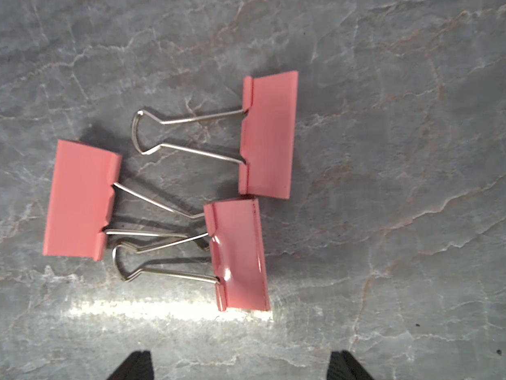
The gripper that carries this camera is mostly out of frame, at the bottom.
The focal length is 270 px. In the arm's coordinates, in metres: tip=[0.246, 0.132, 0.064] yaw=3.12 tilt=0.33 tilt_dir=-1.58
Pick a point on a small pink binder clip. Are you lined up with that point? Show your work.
Small pink binder clip: at (269, 92)
Where the gripper would land: (239, 314)
Gap right in the image ≈ 0.012 m
Gap up in the image ≈ 0.097 m
Image right, in the arm's axes = (cos(yaw), sin(yaw)) = (cos(3.12), sin(3.12)) = (-1.000, 0.022)
Image up, in the arm's axes = (-sin(yaw), cos(yaw)) = (-0.022, -1.000)
Move = gap right · image right + gap up · image up = 0.012 · (-1.000, 0.022) + 0.097 · (-0.022, -1.000) = (-0.014, -0.097) m
Target = tip + move = (0.246, 0.132) + (-0.014, -0.097) = (0.232, 0.035) m
Length of the move = √((-0.014)² + (-0.097)²) = 0.098 m
Lined up (within 0.02 m)? 0.098 ≥ 0.02, so no
